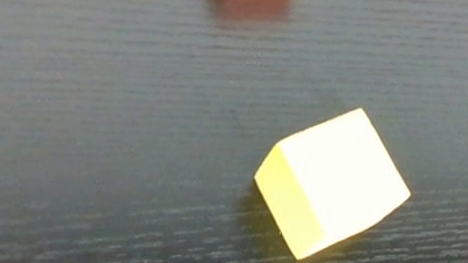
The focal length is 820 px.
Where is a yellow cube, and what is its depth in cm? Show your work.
Location: (328, 180)
Edges: (270, 211), (387, 152)
Span in the image = sqrt((387 - 270)^2 + (211 - 152)^2) = 131 px
Physical span ≈ 4.9 cm
Depth = focal length * physical span / span in the image = 820 * 4.9 / 131 = 30.7 cm
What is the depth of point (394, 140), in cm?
34.1
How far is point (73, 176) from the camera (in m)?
0.295
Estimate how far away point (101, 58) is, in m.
0.314
